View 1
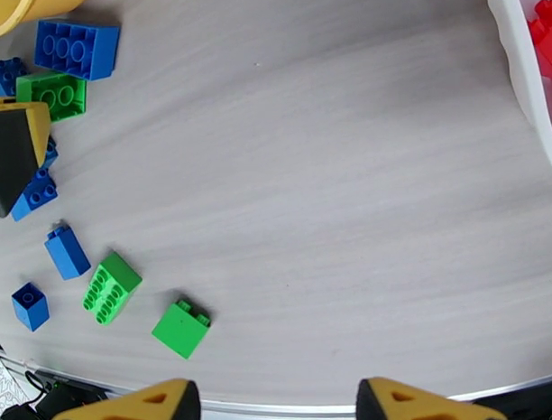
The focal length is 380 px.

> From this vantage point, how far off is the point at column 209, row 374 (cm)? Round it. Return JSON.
{"answer_cm": 29}
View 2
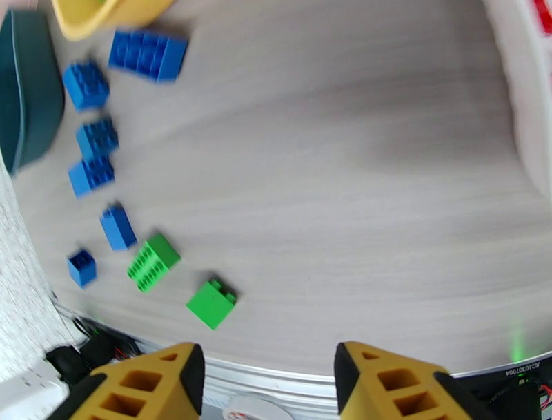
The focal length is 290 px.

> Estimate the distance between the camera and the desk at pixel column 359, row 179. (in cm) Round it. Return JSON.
{"answer_cm": 16}
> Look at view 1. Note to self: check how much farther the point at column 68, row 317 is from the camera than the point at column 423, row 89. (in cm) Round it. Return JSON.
{"answer_cm": 19}
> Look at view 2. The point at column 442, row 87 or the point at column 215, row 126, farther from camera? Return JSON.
{"answer": "point at column 215, row 126"}
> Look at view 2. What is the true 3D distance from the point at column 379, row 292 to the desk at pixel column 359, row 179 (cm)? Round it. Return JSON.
{"answer_cm": 8}
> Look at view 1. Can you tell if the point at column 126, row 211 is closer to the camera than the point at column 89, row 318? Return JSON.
{"answer": true}
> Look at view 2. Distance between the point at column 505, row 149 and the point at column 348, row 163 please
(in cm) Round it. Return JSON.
{"answer_cm": 10}
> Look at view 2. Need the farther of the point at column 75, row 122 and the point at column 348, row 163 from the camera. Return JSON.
{"answer": "point at column 75, row 122"}
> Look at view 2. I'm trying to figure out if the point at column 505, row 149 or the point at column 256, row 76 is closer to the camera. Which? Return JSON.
{"answer": "point at column 505, row 149"}
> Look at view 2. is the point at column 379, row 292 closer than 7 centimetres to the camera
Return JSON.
{"answer": false}
